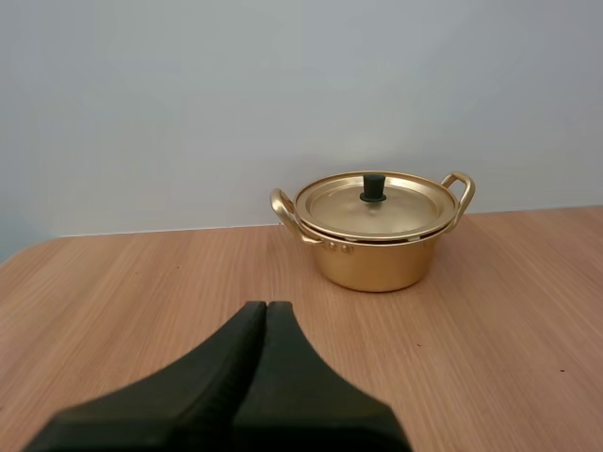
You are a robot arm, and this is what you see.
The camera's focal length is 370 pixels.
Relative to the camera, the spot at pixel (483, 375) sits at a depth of 27.5 centimeters.
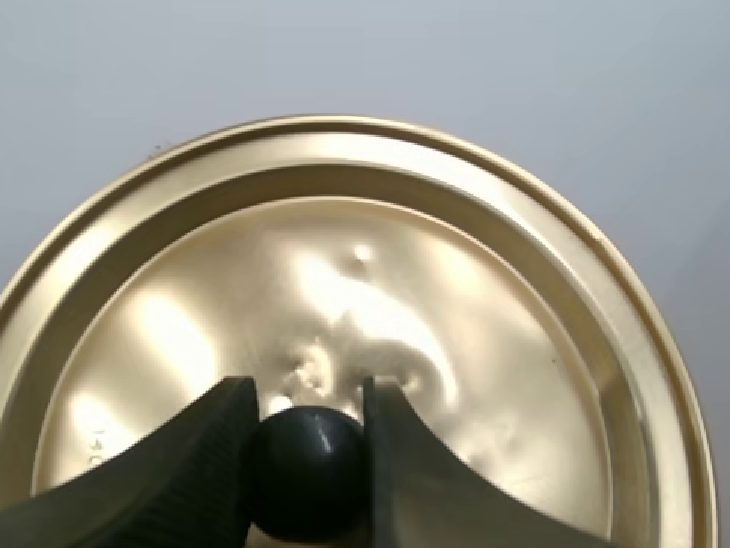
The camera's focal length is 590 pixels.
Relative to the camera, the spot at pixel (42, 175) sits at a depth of 36.6 centimeters.
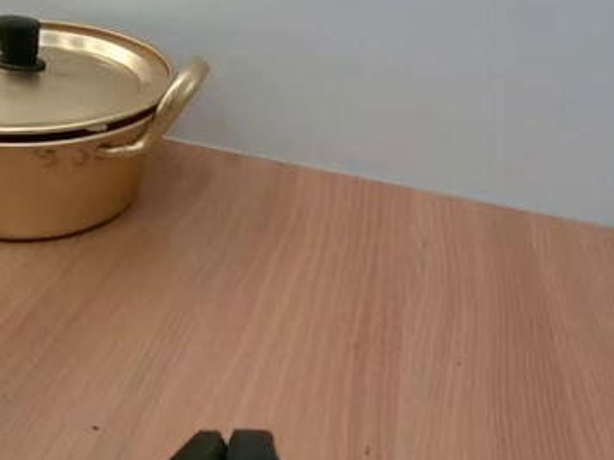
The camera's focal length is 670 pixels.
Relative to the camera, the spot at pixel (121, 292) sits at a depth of 34.2 centimeters.
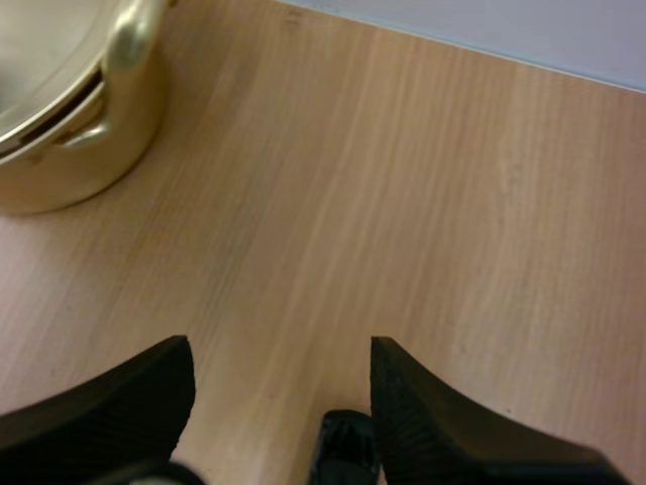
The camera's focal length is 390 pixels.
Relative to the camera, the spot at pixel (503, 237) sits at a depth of 19.3 centimeters.
